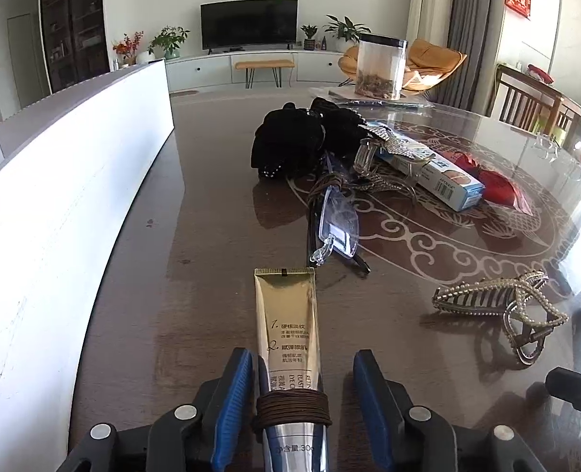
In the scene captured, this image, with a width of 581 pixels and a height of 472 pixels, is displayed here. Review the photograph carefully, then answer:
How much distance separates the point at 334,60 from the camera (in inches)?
96.89

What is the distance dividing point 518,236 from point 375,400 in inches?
9.04

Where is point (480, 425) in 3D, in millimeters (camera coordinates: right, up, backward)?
(92, -86, -96)

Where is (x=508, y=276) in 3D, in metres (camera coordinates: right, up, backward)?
(0.159, -0.023, -0.171)

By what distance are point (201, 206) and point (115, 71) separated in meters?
0.238

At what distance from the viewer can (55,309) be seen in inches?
4.17

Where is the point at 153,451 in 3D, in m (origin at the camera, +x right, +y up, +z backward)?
(-0.035, -0.051, -0.052)

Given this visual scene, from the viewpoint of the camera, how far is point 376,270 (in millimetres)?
171

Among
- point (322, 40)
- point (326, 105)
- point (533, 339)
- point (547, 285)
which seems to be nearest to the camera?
point (533, 339)

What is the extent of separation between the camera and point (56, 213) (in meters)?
0.115

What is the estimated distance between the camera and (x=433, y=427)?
0.195 feet

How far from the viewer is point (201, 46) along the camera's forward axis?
239.5 centimetres

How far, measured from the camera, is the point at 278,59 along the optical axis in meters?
2.414

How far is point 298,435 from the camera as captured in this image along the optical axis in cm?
8.0

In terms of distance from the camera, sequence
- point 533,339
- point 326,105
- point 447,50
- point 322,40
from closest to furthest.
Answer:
point 533,339
point 326,105
point 447,50
point 322,40

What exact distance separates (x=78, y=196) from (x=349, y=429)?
0.187m

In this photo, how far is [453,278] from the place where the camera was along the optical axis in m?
0.167

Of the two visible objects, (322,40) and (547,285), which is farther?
(322,40)

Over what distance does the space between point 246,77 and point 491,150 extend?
8.556 feet

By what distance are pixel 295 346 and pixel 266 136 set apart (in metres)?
0.160

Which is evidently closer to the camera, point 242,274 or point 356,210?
point 242,274

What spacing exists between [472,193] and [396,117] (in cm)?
26.0

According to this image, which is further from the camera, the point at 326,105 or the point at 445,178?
the point at 326,105
